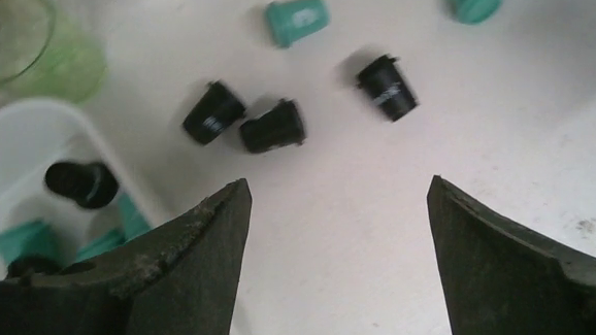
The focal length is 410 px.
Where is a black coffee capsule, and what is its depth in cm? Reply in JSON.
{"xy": [381, 79], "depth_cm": 28.3}
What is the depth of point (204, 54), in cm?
32.5
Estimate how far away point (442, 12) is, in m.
0.322
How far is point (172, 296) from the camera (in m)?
0.075
